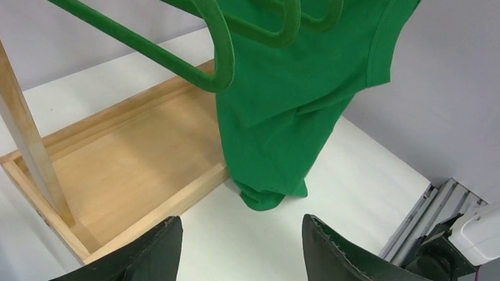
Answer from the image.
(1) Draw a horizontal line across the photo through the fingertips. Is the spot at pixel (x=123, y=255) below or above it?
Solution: below
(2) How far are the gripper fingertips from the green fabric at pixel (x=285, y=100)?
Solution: about 12.1 in
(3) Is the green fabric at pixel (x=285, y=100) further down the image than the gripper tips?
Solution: no
